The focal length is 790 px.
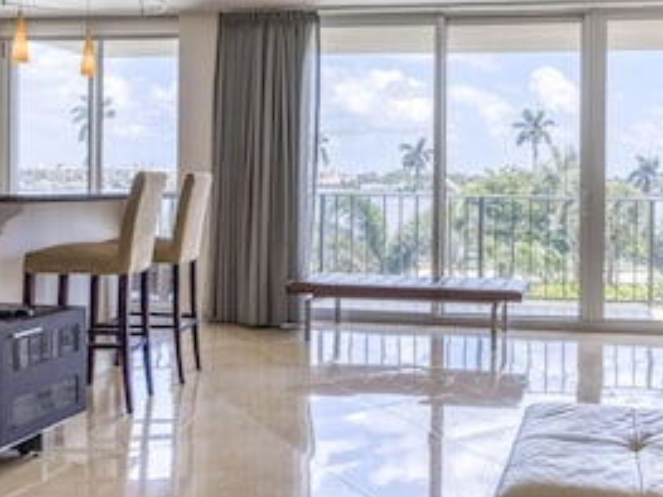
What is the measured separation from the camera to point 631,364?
184 inches

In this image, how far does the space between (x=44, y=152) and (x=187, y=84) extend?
1480 millimetres

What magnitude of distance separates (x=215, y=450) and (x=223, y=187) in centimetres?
306

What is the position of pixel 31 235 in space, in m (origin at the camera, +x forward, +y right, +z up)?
(4.42, -1.55, 0.09)

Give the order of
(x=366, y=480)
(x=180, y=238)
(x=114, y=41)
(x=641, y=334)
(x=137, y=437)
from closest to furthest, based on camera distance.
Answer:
1. (x=366, y=480)
2. (x=137, y=437)
3. (x=180, y=238)
4. (x=641, y=334)
5. (x=114, y=41)

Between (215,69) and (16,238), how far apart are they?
2405mm

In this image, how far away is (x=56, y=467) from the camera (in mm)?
3352

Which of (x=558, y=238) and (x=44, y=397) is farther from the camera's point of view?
(x=558, y=238)

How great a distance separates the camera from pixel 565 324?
5726 mm

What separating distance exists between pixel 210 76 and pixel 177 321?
93.3 inches

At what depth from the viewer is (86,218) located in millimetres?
4991

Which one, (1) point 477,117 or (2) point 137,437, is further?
(1) point 477,117

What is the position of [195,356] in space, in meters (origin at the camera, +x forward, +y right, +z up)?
(4.96, -0.79, -0.63)

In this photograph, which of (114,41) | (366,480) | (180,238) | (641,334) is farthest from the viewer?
(114,41)

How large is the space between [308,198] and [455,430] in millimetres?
2834

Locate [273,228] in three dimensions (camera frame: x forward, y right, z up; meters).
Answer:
(6.10, -0.42, 0.17)

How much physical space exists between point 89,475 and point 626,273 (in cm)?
425

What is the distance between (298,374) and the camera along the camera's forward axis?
15.5 ft

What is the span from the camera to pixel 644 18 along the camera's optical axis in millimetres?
5366

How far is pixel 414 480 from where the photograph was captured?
3.05 meters

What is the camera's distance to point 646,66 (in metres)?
5.45

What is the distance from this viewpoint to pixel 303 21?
5.94m

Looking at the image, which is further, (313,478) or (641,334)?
(641,334)
